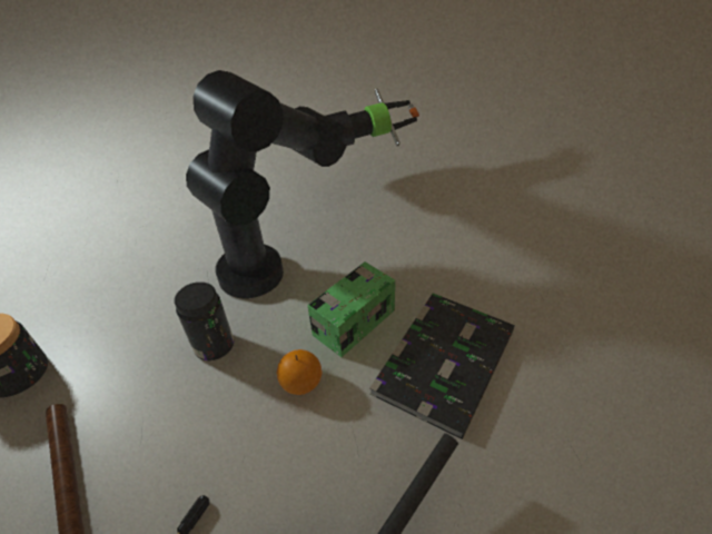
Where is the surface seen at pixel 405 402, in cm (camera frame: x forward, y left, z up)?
(70.6, -7.0, -19.1)

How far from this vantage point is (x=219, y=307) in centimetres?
74.1

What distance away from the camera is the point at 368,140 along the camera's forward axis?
1.253m

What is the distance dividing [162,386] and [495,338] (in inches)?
20.00

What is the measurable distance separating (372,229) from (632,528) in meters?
0.648

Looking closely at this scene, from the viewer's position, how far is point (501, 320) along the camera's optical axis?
2.633 feet

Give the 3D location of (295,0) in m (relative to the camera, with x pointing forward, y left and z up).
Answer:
(2.057, 0.243, 1.078)

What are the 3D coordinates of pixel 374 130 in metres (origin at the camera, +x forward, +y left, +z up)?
(0.981, -0.037, 0.266)

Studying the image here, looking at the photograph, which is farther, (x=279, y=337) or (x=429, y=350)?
(x=279, y=337)

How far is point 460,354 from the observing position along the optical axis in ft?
2.492

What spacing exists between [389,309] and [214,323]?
277 millimetres

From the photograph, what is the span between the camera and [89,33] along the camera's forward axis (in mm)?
1821

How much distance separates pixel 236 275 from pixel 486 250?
1.516ft

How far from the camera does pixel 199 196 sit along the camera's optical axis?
77.2 cm

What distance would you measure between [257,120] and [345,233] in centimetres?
34.5

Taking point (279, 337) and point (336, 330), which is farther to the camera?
point (279, 337)

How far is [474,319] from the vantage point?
31.77 inches

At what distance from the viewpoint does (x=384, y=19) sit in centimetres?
188.2

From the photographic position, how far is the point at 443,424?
67.9 cm

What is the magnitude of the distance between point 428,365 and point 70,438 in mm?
497
